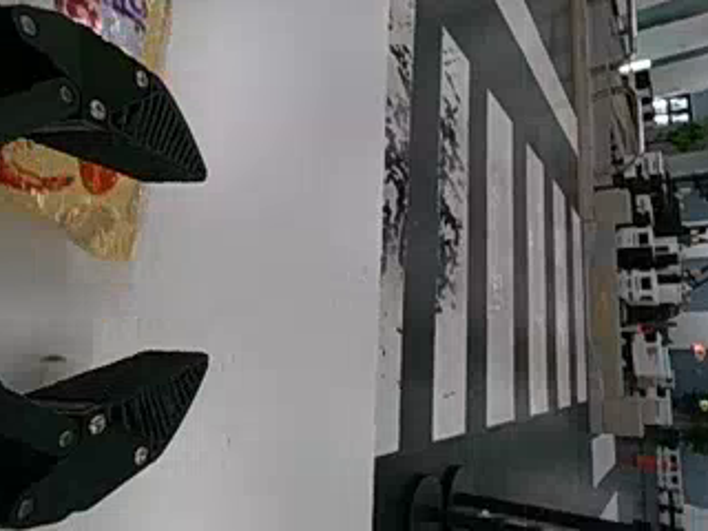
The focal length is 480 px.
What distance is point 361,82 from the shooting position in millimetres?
568

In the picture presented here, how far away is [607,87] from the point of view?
632.7cm

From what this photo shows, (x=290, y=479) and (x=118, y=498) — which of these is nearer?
(x=118, y=498)

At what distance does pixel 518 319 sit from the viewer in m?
3.540

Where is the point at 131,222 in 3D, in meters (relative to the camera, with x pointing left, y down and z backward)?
(0.131, -0.025, -0.285)

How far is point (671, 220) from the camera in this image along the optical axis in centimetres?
859.8

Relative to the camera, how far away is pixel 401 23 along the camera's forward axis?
2.289 metres

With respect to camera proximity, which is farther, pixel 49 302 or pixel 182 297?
pixel 182 297

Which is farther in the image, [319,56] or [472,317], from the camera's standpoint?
[472,317]

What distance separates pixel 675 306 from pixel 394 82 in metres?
8.877

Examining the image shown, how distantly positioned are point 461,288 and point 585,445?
385.7 cm

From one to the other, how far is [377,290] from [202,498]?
0.955 ft

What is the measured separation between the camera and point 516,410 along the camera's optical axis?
3373 millimetres

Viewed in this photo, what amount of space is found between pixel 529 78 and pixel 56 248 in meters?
4.684

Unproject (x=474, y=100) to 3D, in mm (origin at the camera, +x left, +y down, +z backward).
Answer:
(-772, -1058, -3050)

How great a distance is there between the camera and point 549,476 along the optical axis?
4015 millimetres

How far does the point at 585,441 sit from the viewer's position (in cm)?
537.2

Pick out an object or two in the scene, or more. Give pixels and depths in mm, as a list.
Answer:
- yellow bag [105,209]: 262 mm
